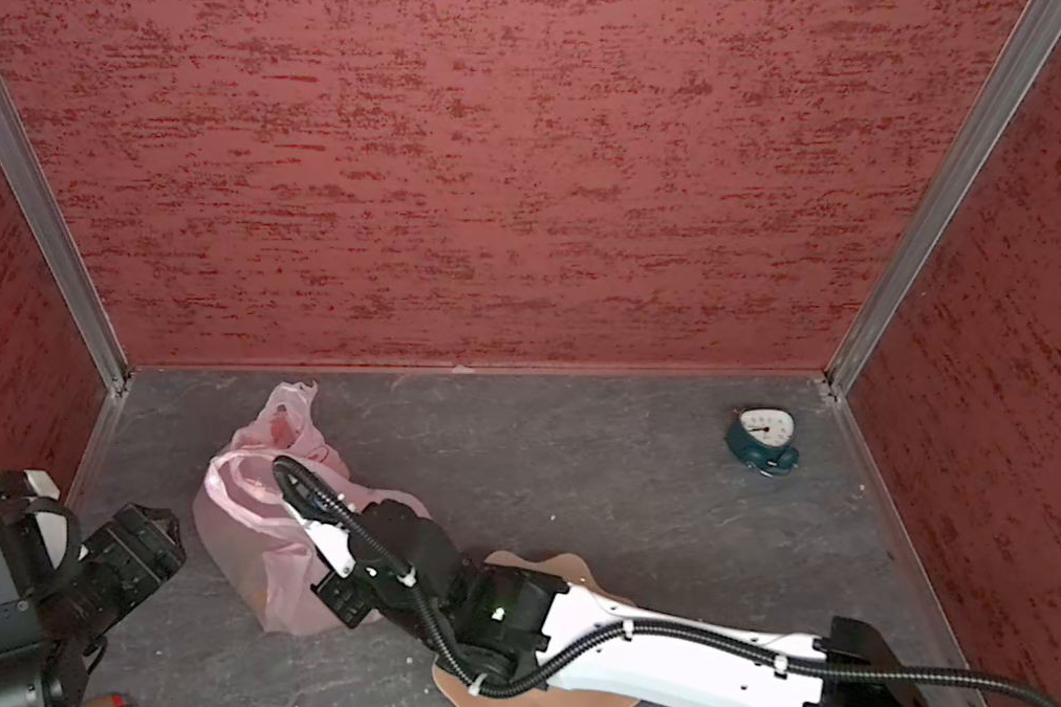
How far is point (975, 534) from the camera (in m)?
0.967
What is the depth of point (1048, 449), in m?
0.854
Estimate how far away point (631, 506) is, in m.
1.084
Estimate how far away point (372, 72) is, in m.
0.889
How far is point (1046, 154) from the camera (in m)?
0.859
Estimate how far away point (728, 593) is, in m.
0.995
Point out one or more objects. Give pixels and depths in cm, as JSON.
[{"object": "teal twin-bell alarm clock", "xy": [762, 439], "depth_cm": 110.8}]
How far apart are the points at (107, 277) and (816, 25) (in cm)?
99.0
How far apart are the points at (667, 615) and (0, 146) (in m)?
0.958
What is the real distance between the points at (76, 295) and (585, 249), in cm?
75.0
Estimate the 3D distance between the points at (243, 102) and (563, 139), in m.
0.396
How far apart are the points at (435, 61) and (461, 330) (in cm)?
41.9
